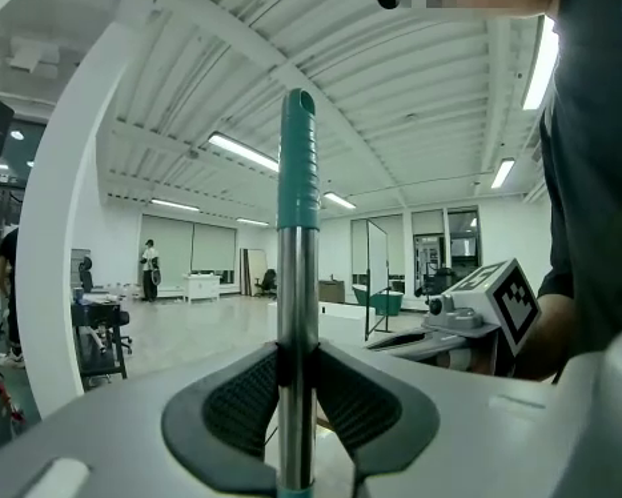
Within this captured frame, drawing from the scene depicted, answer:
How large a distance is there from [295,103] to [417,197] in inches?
207.91

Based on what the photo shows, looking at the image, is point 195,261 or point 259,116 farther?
point 195,261

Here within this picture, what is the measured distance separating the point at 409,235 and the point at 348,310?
10.827ft

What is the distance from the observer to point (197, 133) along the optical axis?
2246 mm

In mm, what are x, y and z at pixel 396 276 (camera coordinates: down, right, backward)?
(712, 2233, -5056)

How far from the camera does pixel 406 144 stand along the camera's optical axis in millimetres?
2600

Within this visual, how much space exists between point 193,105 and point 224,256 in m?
4.47

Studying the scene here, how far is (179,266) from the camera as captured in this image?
501.2 cm

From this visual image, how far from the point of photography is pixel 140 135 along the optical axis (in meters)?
1.88

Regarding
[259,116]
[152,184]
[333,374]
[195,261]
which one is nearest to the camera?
[333,374]

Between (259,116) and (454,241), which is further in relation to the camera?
(454,241)

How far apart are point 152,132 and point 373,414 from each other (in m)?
3.30

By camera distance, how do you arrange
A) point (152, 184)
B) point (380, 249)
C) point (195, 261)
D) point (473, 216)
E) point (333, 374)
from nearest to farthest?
1. point (333, 374)
2. point (380, 249)
3. point (152, 184)
4. point (473, 216)
5. point (195, 261)

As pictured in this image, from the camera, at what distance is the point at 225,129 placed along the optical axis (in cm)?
225.9

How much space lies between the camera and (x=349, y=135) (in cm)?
228.0

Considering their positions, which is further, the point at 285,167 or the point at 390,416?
the point at 285,167

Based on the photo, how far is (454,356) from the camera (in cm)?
14.5

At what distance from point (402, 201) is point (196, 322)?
5.29 metres

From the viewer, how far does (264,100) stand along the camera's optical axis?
72.52 inches

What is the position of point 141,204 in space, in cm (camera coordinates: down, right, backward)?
(-125.9, -469.9, -444.5)

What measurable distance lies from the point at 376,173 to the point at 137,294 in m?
6.54

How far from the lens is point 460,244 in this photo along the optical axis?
4.34 m

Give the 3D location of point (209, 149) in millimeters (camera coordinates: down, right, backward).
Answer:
(-1533, -1532, -2662)
